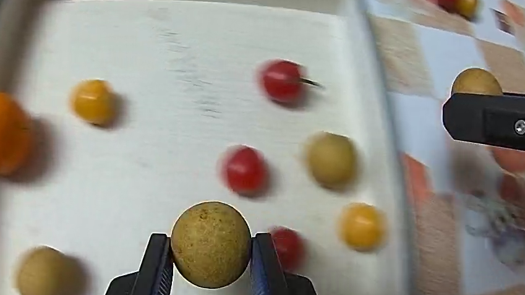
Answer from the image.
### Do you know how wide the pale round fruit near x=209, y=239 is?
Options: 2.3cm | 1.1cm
2.3cm

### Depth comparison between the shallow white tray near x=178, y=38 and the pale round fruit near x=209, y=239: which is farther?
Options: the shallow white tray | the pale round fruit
the shallow white tray

